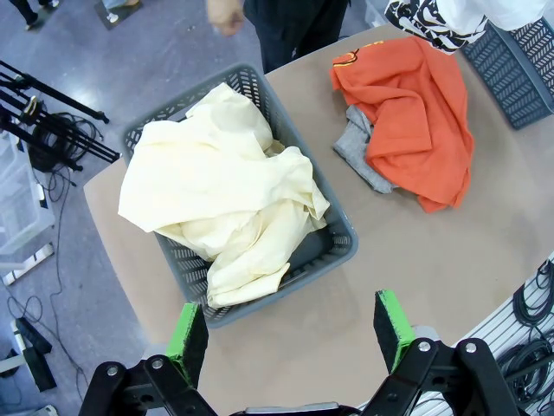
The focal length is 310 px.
How far away does the surface at (71, 260) sit from the point where this was shot? -> 140.1 centimetres.
distance the surface at (299, 308) and the surface at (192, 271) -> About 18.2 centimetres, straight-line.
The surface at (270, 95) — depth? -> Around 39.6 centimetres.
Taking 60 centimetres as the threshold, is the surface at (337, 243) beyond it from the camera? Return a boolean. -> False
How far back from the lens is the surface at (406, 179)? -> 46.3 centimetres or so.
